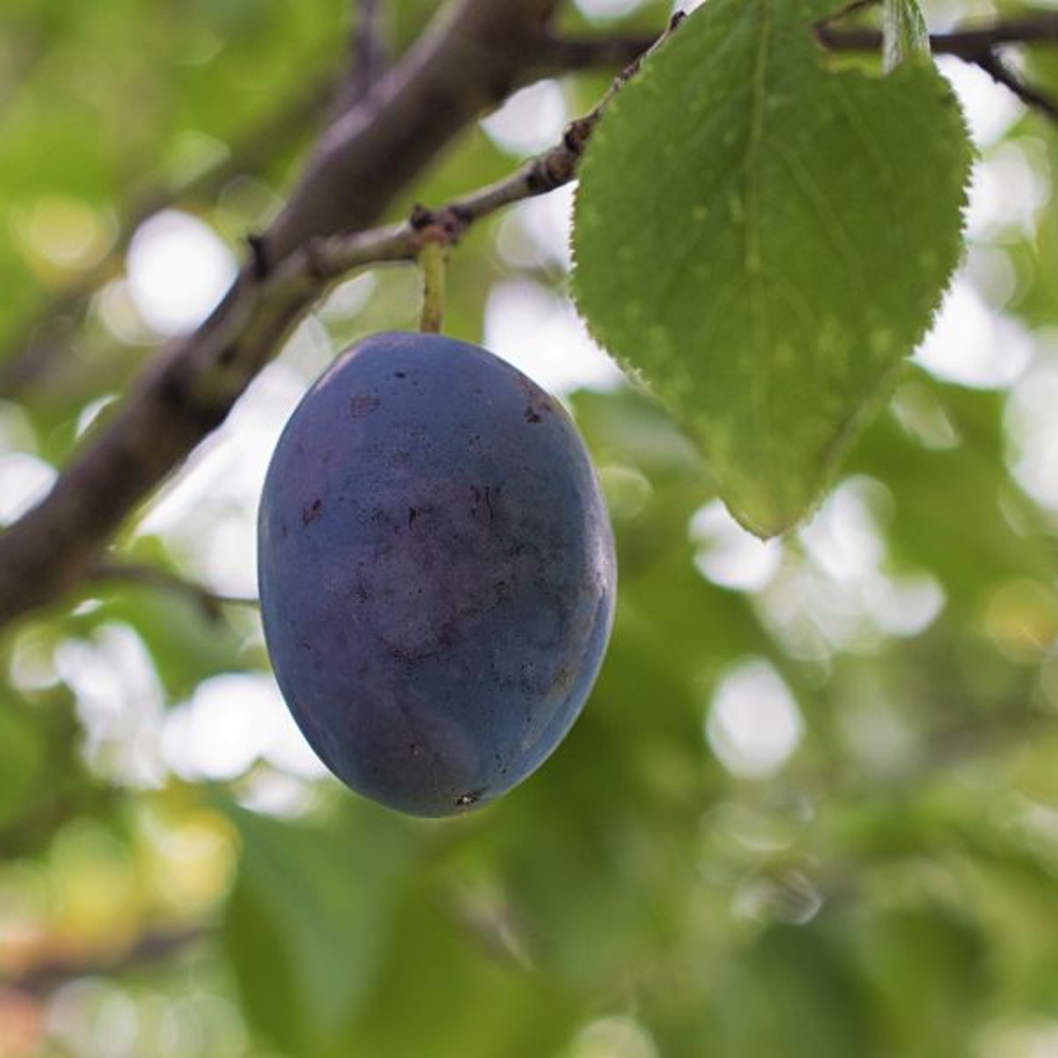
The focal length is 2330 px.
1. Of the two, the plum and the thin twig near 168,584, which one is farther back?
The thin twig
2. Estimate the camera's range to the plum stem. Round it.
22 centimeters
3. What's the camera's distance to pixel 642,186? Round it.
19 centimeters
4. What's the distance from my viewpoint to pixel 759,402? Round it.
19 centimeters
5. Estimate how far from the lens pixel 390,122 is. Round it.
26 centimeters
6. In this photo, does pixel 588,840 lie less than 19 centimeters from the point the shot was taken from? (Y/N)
N
